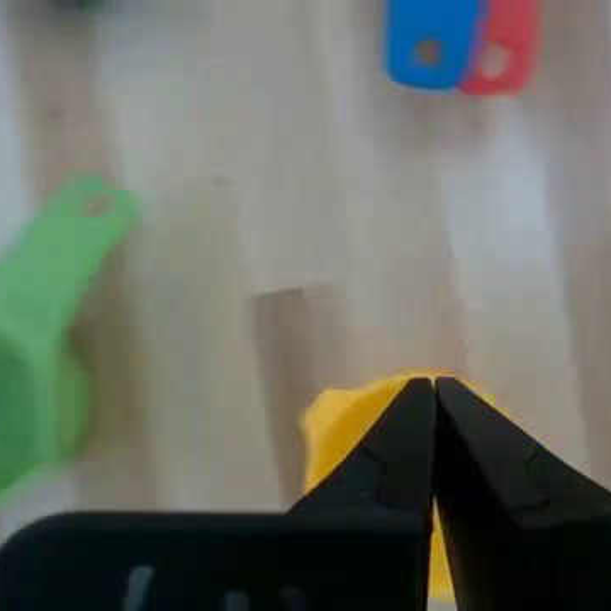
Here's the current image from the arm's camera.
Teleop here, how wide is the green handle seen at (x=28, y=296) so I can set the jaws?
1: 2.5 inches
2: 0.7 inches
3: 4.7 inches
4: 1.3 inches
4
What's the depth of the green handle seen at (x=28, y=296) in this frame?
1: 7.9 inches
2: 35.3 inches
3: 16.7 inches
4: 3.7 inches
1
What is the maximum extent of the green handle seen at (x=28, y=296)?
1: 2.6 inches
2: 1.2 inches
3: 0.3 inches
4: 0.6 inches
1
